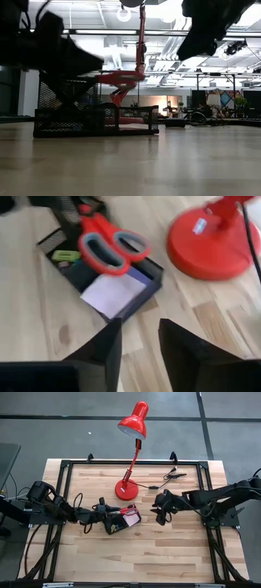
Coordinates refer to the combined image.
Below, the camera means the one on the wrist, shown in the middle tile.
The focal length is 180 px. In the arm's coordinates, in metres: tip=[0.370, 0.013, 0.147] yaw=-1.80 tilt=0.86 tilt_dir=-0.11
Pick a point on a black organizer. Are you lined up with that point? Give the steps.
Black organizer: at (149, 289)
Going straight down, the gripper lands at: (148, 360)
Error right in the picture ≈ 0.007 m
Error up in the picture ≈ 0.093 m
Picture right, in the arm's axes = (cos(yaw), sin(yaw)) = (cos(-1.80), sin(-1.80)) = (-0.227, -0.974)
Picture up, in the arm's axes = (-sin(yaw), cos(yaw)) = (0.974, -0.227)
Move = error right × picture right + error up × picture up = 0.007 × (-0.227, -0.974) + 0.093 × (0.974, -0.227) = (0.089, -0.028) m
Target = tip + move = (0.370, 0.013) + (0.089, -0.028) = (0.459, -0.015) m
Distance to move = √(0.089² + (-0.028)²) = 0.093 m
Lined up (within 0.02 m)? 0.093 ≥ 0.02, so no
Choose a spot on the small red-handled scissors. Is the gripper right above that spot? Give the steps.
Small red-handled scissors: at (106, 247)
Going straight down, the gripper lands at: (148, 360)
Error right in the picture ≈ -0.046 m
Error up in the picture ≈ 0.127 m
Picture right, in the arm's axes = (cos(yaw), sin(yaw)) = (cos(-1.80), sin(-1.80)) = (-0.227, -0.974)
Picture up, in the arm's axes = (-sin(yaw), cos(yaw)) = (0.974, -0.227)
Move = error right × picture right + error up × picture up = -0.046 × (-0.227, -0.974) + 0.127 × (0.974, -0.227) = (0.134, 0.016) m
Target = tip + move = (0.370, 0.013) + (0.134, 0.016) = (0.504, 0.029) m
Distance to move = √(0.134² + 0.016²) = 0.135 m
Lined up (within 0.02 m)? 0.135 ≥ 0.02, so no
